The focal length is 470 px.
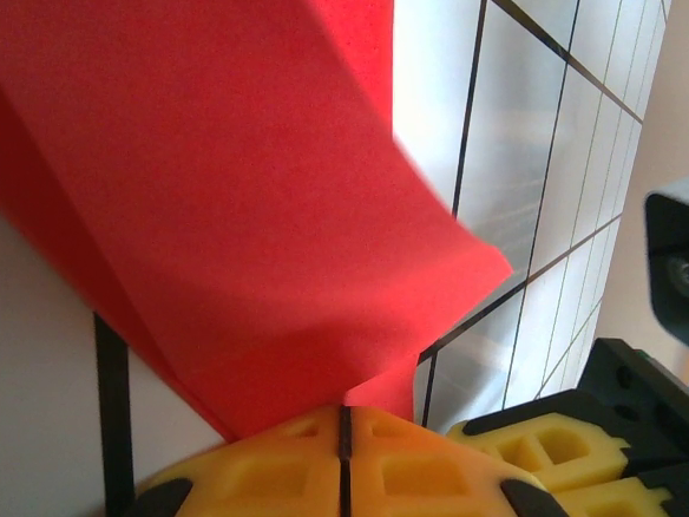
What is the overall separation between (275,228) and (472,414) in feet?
0.521

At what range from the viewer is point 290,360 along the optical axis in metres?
0.078

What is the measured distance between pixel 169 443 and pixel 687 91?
0.684 metres

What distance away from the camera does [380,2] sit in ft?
0.258

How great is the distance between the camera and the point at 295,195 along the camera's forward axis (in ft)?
0.234

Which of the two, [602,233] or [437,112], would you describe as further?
[602,233]

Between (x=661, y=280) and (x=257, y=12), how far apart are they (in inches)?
4.58

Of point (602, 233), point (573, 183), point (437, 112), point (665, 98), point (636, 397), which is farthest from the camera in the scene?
point (665, 98)

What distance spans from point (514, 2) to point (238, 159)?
0.380ft

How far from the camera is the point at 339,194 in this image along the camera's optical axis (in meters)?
0.079

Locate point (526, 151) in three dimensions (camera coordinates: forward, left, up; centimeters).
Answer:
(17.8, -6.9, 4.1)

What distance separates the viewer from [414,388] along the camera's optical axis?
5.40 inches

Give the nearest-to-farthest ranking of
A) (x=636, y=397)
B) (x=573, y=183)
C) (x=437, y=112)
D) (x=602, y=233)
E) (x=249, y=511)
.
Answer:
1. (x=249, y=511)
2. (x=437, y=112)
3. (x=636, y=397)
4. (x=573, y=183)
5. (x=602, y=233)

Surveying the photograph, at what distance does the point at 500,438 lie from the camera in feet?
0.405

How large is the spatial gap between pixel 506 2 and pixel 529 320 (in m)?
0.163

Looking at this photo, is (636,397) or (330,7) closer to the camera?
(330,7)

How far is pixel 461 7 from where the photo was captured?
0.110 m

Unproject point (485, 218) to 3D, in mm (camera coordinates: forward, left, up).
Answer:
(156, -47, 13)

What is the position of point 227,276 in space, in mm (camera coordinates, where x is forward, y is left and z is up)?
(65, 16, -3)

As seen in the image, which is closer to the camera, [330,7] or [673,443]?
[330,7]

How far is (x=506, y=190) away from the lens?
0.169 m

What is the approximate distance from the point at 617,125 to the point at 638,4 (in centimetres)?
8.3

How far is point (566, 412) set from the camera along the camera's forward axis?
4.99 inches
